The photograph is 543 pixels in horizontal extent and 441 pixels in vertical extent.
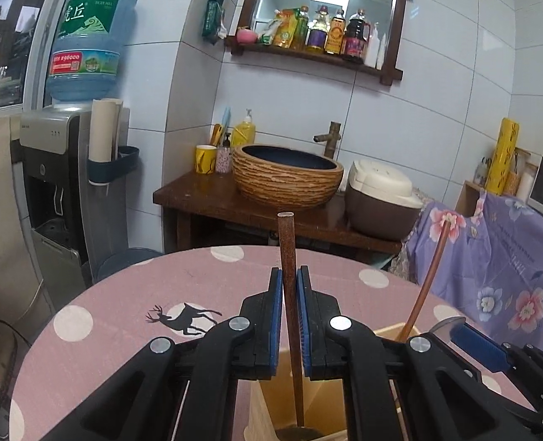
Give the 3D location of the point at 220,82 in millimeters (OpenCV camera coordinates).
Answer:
(-240, -615, 1021)

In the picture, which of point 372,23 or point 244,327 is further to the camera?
point 372,23

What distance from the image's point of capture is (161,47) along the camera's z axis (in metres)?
0.625

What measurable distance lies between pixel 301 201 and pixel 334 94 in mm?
559

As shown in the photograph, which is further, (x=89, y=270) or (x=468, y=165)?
(x=468, y=165)

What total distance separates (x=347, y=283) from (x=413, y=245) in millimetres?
354

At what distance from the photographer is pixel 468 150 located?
96.5 centimetres

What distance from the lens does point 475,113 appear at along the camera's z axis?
882 mm

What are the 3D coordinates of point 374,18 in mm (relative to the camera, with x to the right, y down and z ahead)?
(444, -905, 812)

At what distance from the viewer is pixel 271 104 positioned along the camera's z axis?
1.035 m

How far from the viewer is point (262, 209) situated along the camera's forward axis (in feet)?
2.524

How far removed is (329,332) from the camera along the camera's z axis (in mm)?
75

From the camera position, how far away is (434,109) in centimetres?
92.5

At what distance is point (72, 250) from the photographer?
630mm

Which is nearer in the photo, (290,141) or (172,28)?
(172,28)

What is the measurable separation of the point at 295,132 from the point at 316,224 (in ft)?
1.705

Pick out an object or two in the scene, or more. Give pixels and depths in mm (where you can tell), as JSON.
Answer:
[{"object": "dark wooden handle", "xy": [286, 238], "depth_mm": 110}, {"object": "basket", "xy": [264, 430]}]

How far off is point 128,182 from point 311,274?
726mm
